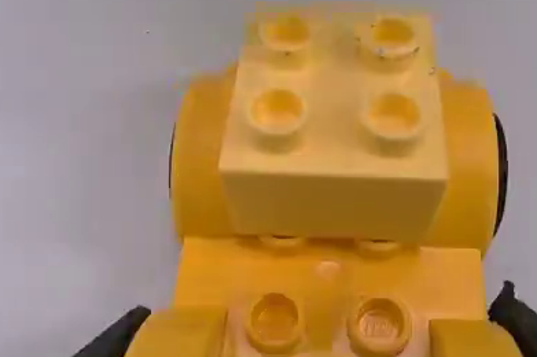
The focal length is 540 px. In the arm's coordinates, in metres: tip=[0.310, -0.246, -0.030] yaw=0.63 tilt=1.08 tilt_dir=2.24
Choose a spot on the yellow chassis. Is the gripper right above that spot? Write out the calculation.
Yellow chassis: at (333, 278)
Where the gripper would land: (324, 333)
Gap right in the picture ≈ 0.002 m
Gap up in the picture ≈ 0.004 m
Picture right, in the arm's axes = (cos(yaw), sin(yaw)) = (cos(0.63), sin(0.63)) = (0.808, 0.589)
Picture up, in the arm's axes = (-sin(yaw), cos(yaw)) = (-0.589, 0.808)
Move = gap right * picture right + gap up * picture up = 0.002 * (0.808, 0.589) + 0.004 * (-0.589, 0.808) = (-0.001, 0.004) m
New position = tip + move = (0.310, -0.246) + (-0.001, 0.004) = (0.309, -0.242) m
Distance to move = sqrt((-0.001)^2 + 0.004^2) = 0.004 m
Lined up (within 0.02 m)? 0.004 < 0.02, so yes
